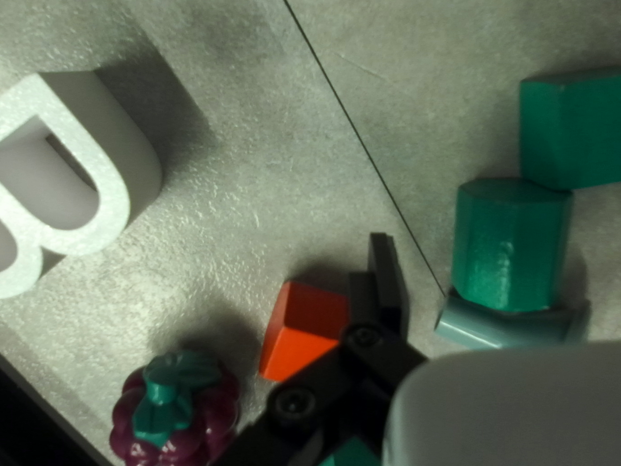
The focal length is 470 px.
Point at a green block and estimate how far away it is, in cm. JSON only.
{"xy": [596, 112], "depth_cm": 15.5}
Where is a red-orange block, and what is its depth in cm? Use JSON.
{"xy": [309, 318], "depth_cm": 16.8}
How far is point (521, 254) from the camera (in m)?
0.160
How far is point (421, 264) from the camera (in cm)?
19.8
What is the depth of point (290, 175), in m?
0.180
